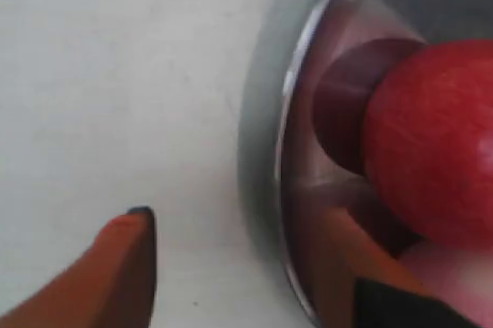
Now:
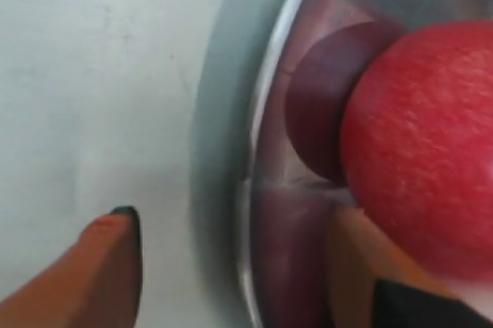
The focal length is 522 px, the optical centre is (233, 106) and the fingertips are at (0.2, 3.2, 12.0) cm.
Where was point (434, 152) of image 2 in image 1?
[417, 148]
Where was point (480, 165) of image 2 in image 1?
[450, 157]
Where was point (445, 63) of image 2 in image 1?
[427, 79]
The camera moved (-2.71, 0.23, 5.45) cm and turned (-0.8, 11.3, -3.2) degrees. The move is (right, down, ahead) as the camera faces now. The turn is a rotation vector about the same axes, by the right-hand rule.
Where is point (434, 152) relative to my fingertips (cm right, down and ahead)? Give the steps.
In image 1: (417, 148)
Lens distortion: small
Corrected for the turn = (417, 148) rotated by (0.8, -11.3, 3.2) degrees = (305, 146)
Disparity in x = 305 − 434 = -129 px
Pixels from centre = 305 − 233 = 72 px
Depth = (focal length × move right − pixels from centre × move ahead) / disparity = (522 × (-2.71) − 72 × 5.45) / (-129) = (-1414.62 − 392.4) / (-129) = -1807.02 / (-129) = 14.0 cm
Right of the camera = (x − centre x) × depth / focal length = (434 − 233) × 14.0 / 522 = 5.4 cm
Down from the camera = (y − centre y) × depth / focal length = (152 − 106) × 14.0 / 522 = 1.2 cm
Offset = (right, down, depth) − fingertips = (5.4, 1.2, 14.0) − (0.2, 3.2, 12.0) = (5.2, -2.0, 2.0) cm
Between the fingers? no
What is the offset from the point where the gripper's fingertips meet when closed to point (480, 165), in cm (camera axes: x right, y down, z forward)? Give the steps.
In image 1: (450, 157)
Lens distortion: small
Corrected for the turn = (450, 157) rotated by (0.8, -11.3, 3.2) degrees = (334, 155)
Disparity in x = 334 − 480 = -146 px
Pixels from centre = 334 − 233 = 101 px
Depth = (focal length × move right − pixels from centre × move ahead) / disparity = (522 × (-2.71) − 101 × 5.45) / (-146) = (-1414.62 − 550.45) / (-146) = -1965.07 / (-146) = 13.5 cm
Right of the camera = (x − centre x) × depth / focal length = (480 − 233) × 13.5 / 522 = 6.4 cm
Down from the camera = (y − centre y) × depth / focal length = (165 − 106) × 13.5 / 522 = 1.5 cm
Offset = (right, down, depth) − fingertips = (6.4, 1.5, 13.5) − (0.2, 3.2, 12.0) = (6.2, -1.7, 1.5) cm
Between the fingers? no
